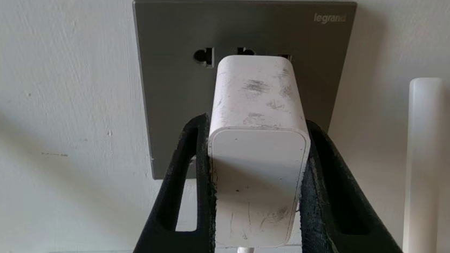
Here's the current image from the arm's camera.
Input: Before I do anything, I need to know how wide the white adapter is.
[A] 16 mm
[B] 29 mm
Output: [B] 29 mm
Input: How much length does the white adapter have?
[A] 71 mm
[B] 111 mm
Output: [A] 71 mm
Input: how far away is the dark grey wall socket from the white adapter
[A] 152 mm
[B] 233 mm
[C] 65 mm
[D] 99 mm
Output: [C] 65 mm
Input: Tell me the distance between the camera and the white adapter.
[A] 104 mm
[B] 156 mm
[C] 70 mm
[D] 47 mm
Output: [A] 104 mm
